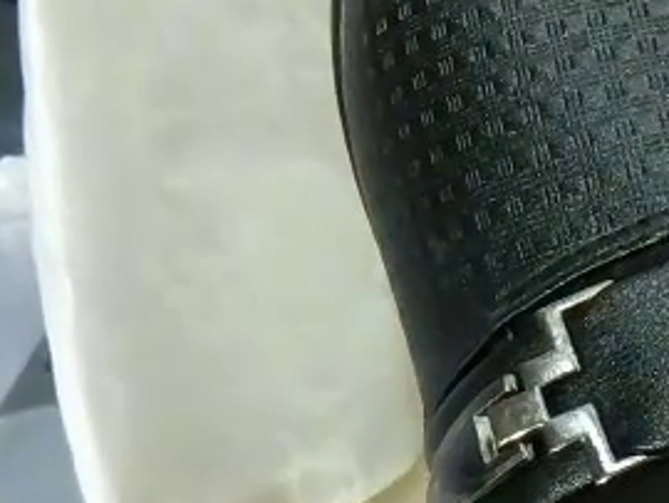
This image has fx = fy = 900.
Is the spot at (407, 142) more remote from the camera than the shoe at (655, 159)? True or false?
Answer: true
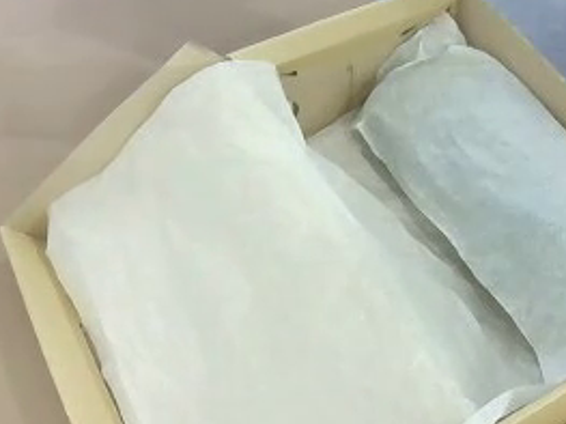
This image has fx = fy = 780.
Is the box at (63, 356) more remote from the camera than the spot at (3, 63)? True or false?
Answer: false
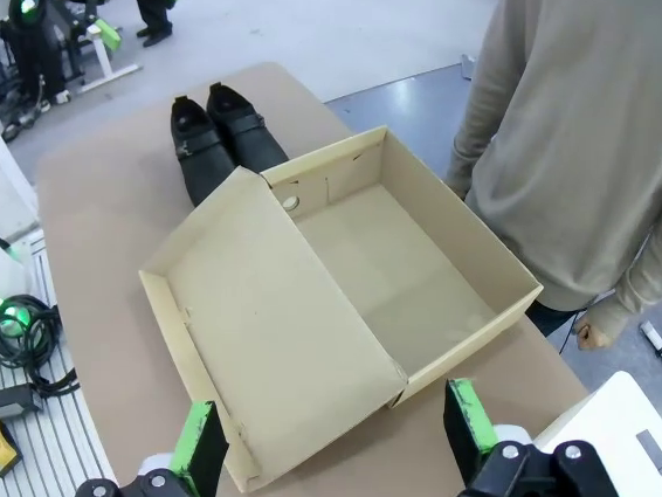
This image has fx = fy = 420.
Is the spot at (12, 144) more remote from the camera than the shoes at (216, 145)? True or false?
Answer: true
